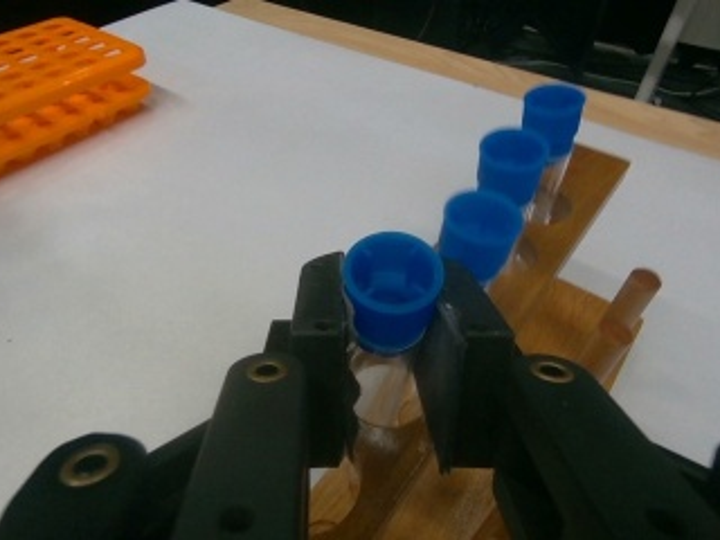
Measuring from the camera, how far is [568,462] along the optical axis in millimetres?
54

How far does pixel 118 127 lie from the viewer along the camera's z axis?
1.220 feet

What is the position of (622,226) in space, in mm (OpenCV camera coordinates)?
(152, -26, 293)

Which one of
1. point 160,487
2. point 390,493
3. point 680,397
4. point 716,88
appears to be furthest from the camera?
point 716,88

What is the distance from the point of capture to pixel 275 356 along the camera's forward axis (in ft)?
0.237

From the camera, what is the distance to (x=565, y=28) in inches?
64.37

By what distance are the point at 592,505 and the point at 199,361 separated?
7.94 inches

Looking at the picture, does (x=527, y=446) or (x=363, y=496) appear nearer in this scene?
(x=527, y=446)

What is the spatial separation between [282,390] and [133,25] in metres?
0.592

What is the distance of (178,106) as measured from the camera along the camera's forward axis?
1.296 feet

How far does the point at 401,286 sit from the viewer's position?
0.282ft

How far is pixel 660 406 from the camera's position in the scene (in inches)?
8.33

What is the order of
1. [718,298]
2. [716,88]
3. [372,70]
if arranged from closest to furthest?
[718,298] → [372,70] → [716,88]

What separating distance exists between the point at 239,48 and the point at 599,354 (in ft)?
1.475

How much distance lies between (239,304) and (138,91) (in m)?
0.232

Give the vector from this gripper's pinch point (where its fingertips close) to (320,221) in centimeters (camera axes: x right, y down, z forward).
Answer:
(-2.6, -3.5, 18.1)

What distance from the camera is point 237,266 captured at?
0.875 feet

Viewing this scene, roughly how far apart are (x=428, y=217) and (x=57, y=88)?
0.266m

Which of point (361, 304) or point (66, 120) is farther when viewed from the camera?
point (66, 120)

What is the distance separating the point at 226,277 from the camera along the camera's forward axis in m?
0.260

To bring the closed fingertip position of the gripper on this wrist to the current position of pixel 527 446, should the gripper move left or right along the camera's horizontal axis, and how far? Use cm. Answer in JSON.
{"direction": "right", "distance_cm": 1.9}

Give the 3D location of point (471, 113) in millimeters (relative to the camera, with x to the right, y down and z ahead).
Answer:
(86, -122, 385)

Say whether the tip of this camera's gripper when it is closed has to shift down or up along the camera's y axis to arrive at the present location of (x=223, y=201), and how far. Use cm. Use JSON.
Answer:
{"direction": "up", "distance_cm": 5.0}

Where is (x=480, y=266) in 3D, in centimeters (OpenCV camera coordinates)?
(2.1, -0.1, 8.9)

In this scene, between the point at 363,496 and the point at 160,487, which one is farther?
the point at 363,496

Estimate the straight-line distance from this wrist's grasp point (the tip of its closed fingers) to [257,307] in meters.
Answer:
0.145

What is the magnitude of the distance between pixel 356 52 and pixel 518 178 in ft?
1.296
